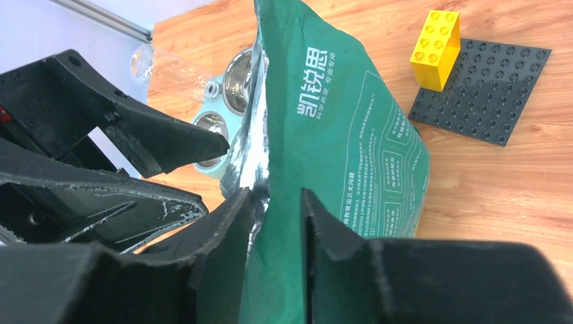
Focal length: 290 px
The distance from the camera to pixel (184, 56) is 74 cm.
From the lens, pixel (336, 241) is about 8 cm away.
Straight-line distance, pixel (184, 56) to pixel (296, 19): 67 cm.
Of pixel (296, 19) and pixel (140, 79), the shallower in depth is pixel (296, 19).
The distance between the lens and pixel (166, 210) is 15 cm.
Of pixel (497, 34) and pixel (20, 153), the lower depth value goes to pixel (20, 153).
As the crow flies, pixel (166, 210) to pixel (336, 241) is 10 cm.
